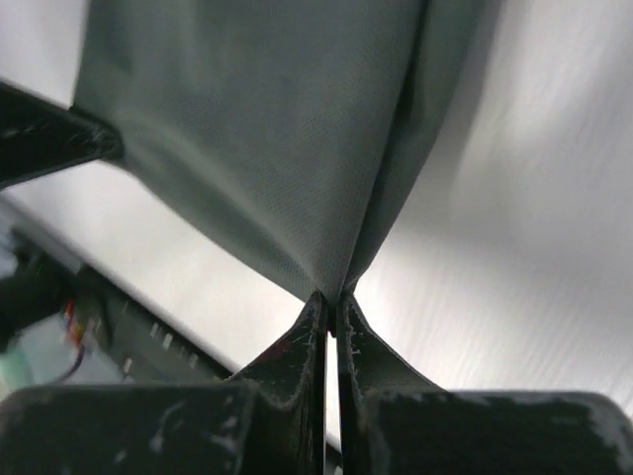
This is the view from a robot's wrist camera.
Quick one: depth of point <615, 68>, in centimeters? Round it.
11 centimeters

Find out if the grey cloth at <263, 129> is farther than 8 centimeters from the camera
yes

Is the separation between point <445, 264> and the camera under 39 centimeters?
yes

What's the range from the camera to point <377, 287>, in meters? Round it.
0.20 meters

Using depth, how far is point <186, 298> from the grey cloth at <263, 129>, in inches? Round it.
7 inches

